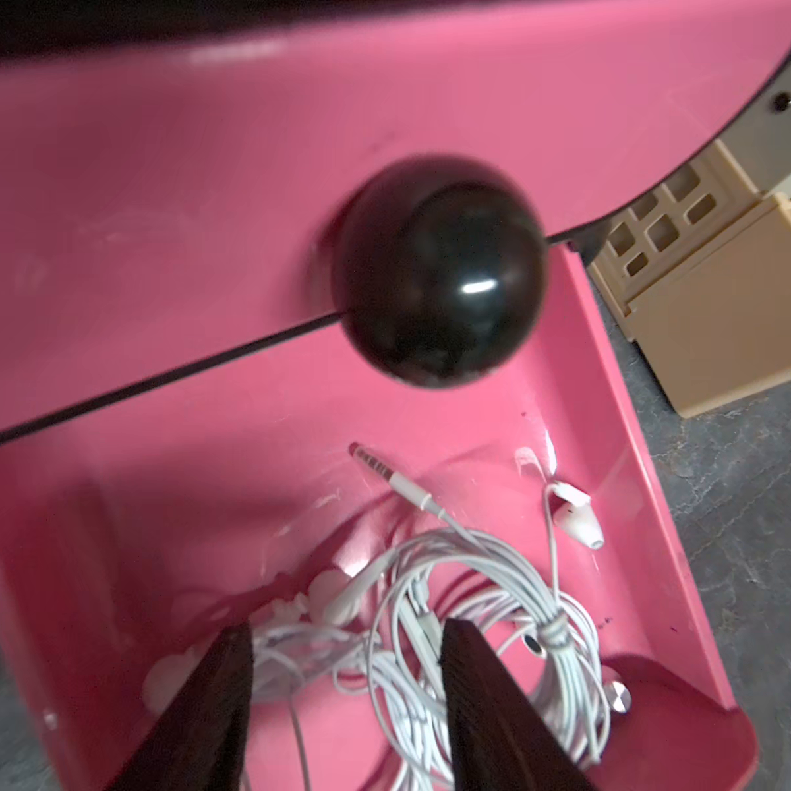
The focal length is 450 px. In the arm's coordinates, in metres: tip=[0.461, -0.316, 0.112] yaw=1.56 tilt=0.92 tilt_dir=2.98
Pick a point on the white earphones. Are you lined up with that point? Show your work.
White earphones: at (472, 594)
Where the gripper would land if lowered straight down: (327, 636)
Offset right in the picture ≈ 0.052 m
Offset up in the picture ≈ 0.011 m
Picture right, in the arm's axes = (cos(yaw), sin(yaw)) = (cos(1.56), sin(1.56)) = (0.011, 1.000)
Picture up, in the arm's axes = (-sin(yaw), cos(yaw)) = (-1.000, 0.011)
Move = offset right × picture right + offset up × picture up = 0.052 × (0.011, 1.000) + 0.011 × (-1.000, 0.011) = (-0.010, 0.052) m
Goal = tip + move = (0.461, -0.316) + (-0.010, 0.052) = (0.451, -0.264) m
Length of the move = √((-0.010)² + 0.052²) = 0.053 m
Lined up (within 0.02 m)? 0.053 ≥ 0.02, so no
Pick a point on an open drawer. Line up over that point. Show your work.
Open drawer: at (644, 522)
Where the gripper would land if lowered straight down: (327, 636)
Offset right in the picture ≈ 0.107 m
Offset up in the picture ≈ 0.031 m
Picture right, in the arm's axes = (cos(yaw), sin(yaw)) = (cos(1.56), sin(1.56)) = (0.011, 1.000)
Picture up, in the arm's axes = (-sin(yaw), cos(yaw)) = (-1.000, 0.011)
Move = offset right × picture right + offset up × picture up = 0.107 × (0.011, 1.000) + 0.031 × (-1.000, 0.011) = (-0.030, 0.107) m
Goal = tip + move = (0.461, -0.316) + (-0.030, 0.107) = (0.431, -0.209) m
Length of the move = √((-0.030)² + 0.107²) = 0.111 m
Lined up before moving (within 0.02 m)? 0.111 ≥ 0.02, so no
